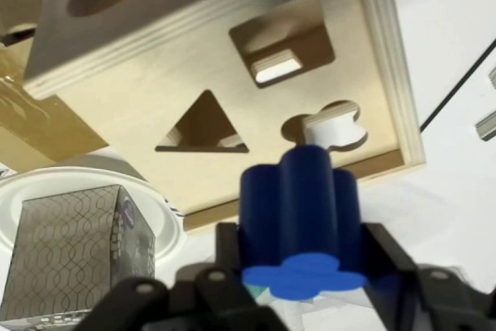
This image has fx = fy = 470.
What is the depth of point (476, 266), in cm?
66.7
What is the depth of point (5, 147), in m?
0.341
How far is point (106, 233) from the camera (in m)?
0.436
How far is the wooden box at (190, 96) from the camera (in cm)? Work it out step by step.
Real span: about 15.5 cm
Edges: (33, 96), (411, 96)
Apparent span = 411 - 33 = 378 px
Depth = focal length * real span / apparent span = 470 * 15.5 / 378 = 19.3 cm
